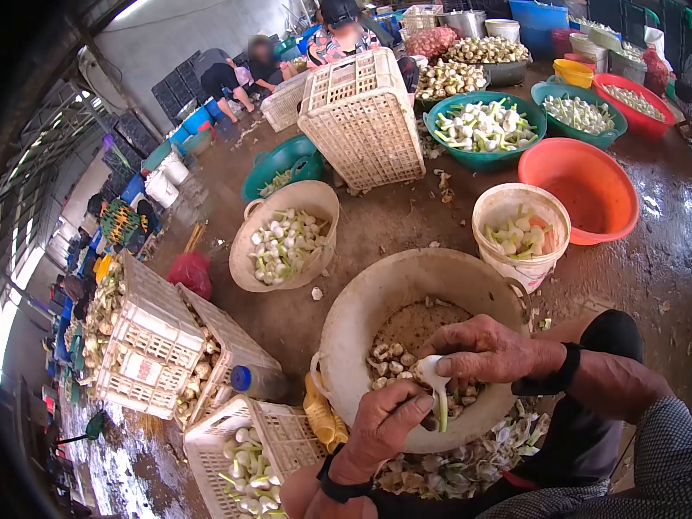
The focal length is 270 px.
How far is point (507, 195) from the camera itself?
25.49 inches

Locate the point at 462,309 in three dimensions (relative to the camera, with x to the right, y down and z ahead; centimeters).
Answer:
(35.4, 15.4, 74.5)

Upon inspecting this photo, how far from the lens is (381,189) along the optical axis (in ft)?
3.823

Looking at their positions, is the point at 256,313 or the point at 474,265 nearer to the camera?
the point at 474,265

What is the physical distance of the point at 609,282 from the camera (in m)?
0.541

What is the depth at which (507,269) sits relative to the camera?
0.586 m

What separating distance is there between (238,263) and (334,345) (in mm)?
624

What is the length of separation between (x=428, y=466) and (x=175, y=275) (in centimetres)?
120.2

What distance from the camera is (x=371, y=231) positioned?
1.059m

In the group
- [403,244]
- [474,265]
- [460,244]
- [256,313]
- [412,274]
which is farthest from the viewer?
[256,313]

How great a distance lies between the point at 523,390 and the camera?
0.246 m

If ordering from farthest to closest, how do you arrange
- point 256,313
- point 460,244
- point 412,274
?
point 256,313 > point 460,244 > point 412,274

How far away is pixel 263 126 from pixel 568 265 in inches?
118.59

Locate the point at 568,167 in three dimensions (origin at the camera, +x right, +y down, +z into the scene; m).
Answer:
(0.859, -0.381, 0.724)

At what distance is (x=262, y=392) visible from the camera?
2.282 feet

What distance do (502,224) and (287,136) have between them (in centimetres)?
201.3

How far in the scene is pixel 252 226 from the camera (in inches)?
47.79

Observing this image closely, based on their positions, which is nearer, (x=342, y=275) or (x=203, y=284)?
(x=342, y=275)

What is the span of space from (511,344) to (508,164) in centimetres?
96.4

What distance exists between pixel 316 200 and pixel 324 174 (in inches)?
13.65

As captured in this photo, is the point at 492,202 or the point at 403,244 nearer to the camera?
the point at 492,202

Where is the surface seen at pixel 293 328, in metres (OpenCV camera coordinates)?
(-0.201, 0.258, 0.972)

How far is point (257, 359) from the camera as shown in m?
0.810
